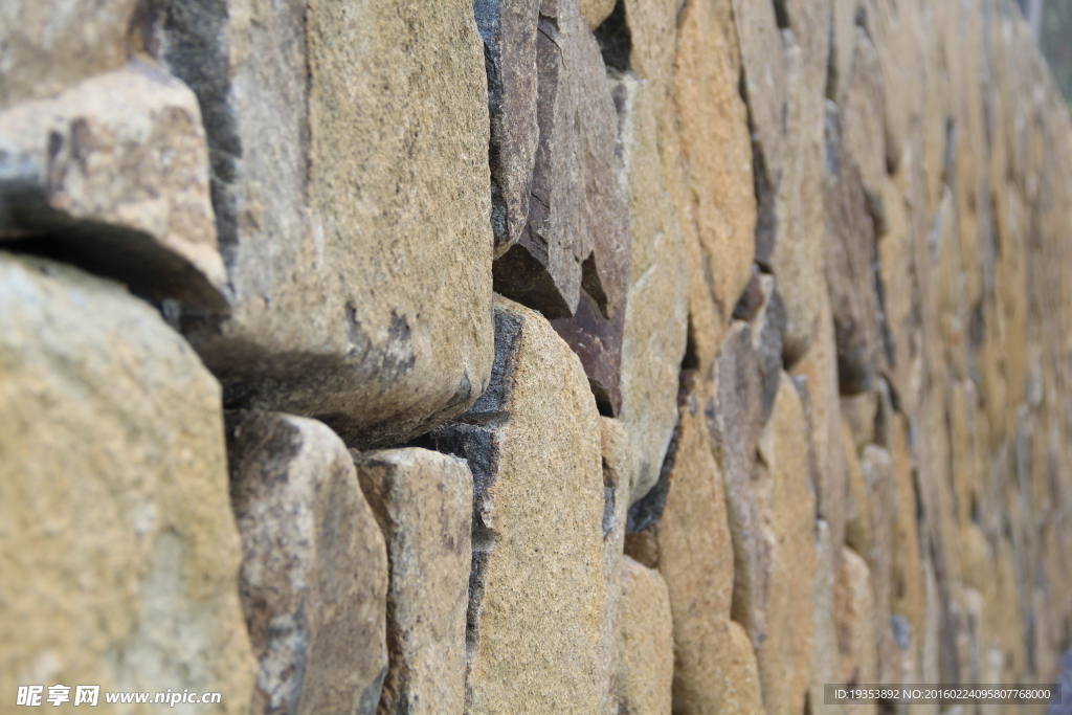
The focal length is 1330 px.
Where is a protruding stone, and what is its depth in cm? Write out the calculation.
Position in the image: (650, 289)
Edge pixels: (643, 81), (646, 492)
Apparent size = √((646 − 643)² + (492 − 81)²) = 411 px
Actual size ≈ 32.0 cm
Distance from the camera = focal length × actual size / apparent size = 1330 × 32.0 / 411 = 103.6 cm
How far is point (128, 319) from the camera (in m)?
0.569
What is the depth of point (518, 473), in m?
0.803
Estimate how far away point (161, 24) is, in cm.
59.5
